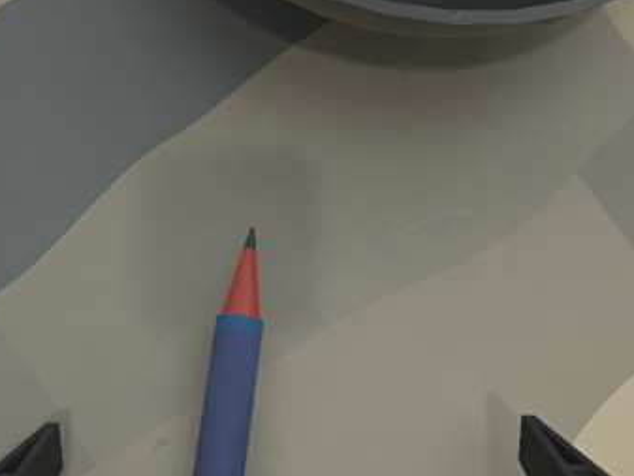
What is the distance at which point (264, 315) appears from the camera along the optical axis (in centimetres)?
16.5

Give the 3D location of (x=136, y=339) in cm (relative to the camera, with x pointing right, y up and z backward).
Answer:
(-3.8, -2.2, -15.9)

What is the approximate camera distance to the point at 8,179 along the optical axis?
167 millimetres

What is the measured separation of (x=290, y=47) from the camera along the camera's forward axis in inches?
7.45

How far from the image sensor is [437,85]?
0.628 ft

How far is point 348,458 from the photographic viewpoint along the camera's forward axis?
0.16 meters

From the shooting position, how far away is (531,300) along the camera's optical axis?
6.91 inches

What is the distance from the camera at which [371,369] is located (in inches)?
6.48

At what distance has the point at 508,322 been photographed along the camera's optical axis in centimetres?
17.3

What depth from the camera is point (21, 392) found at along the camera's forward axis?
0.15m

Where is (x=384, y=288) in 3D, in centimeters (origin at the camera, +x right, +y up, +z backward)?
(1.5, -1.1, -17.1)
